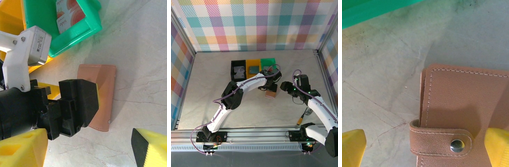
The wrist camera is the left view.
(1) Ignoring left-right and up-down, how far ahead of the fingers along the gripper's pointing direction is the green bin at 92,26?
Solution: ~0.161m
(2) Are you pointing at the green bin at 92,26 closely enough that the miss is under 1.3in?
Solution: no
